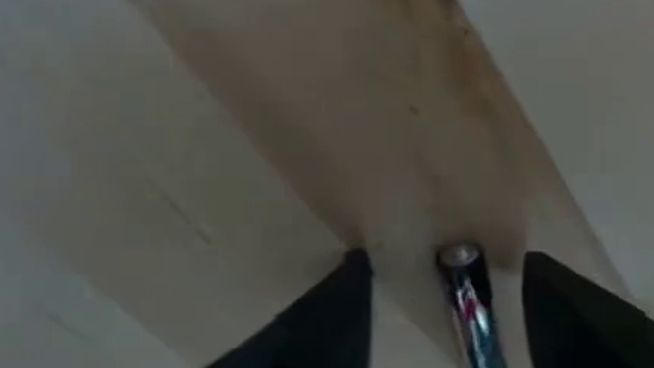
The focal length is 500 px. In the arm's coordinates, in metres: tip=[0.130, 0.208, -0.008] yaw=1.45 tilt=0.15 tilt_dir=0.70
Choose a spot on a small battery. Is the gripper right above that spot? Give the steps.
Small battery: pixel (460, 260)
Spot straight below the gripper: (443, 269)
Gap right in the picture ≈ 0.004 m
Gap up in the picture ≈ 0.003 m
Picture right, in the arm's axes = (cos(yaw), sin(yaw)) = (cos(1.45), sin(1.45)) = (0.121, 0.993)
Picture up, in the arm's axes = (-sin(yaw), cos(yaw)) = (-0.993, 0.121)
Move = gap right × picture right + gap up × picture up = 0.004 × (0.121, 0.993) + 0.003 × (-0.993, 0.121) = (-0.002, 0.004) m
Target = tip + move = (0.130, 0.208) + (-0.002, 0.004) = (0.128, 0.212) m
Distance to move = √((-0.002)² + 0.004²) = 0.004 m
Lined up (within 0.02 m)? 0.004 < 0.02, so yes
